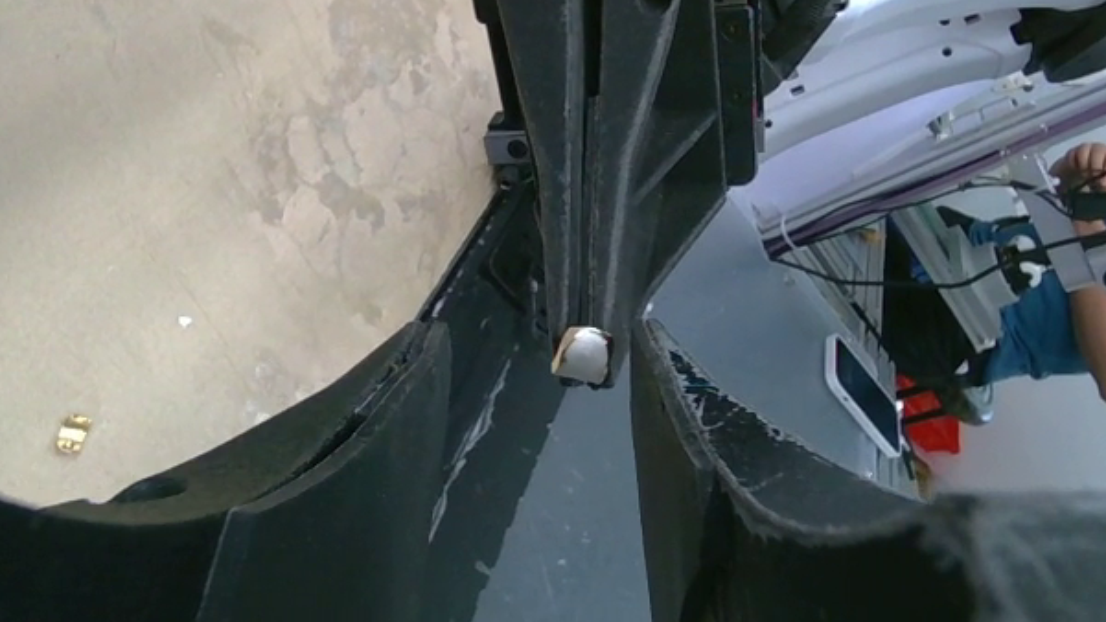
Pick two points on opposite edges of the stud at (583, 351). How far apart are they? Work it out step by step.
Real size ~ 1.1 cm
Opposite edges: (577, 384), (588, 326)
Size in pixels = sqrt((588 - 577)**2 + (384 - 326)**2) = 59 px
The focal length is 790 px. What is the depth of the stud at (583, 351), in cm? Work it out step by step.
Distance from the camera = focal length * real size / size in pixels = 790 * 1.1 / 59 = 14.7 cm
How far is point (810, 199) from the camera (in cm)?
86.7
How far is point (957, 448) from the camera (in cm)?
266.4
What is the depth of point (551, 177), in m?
0.16
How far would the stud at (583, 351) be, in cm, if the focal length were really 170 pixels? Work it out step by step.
Distance from the camera = focal length * real size / size in pixels = 170 * 1.1 / 59 = 3.2 cm
